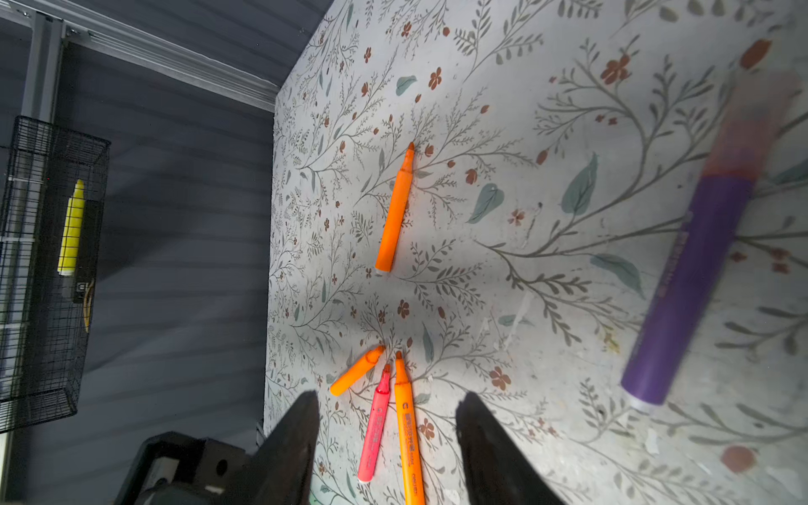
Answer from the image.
Query: You're looking through the wrist camera. How would you move to aim straight at the purple pen seen at 722,192? No need to be exact.
Result: For a straight-on approach to the purple pen seen at 722,192, shift the end effector 0.13 m to the right and 0.06 m up.
Query: Advance the TCP 0.05 m along its approach direction: would it remain short of the pink pen seen at 383,392?
Result: yes
Query: How far forward of the tool tip is the orange pen seen at 391,232, along the tool axis? No need to be exact.
Result: To be level with the orange pen seen at 391,232, the gripper must still advance 0.19 m.
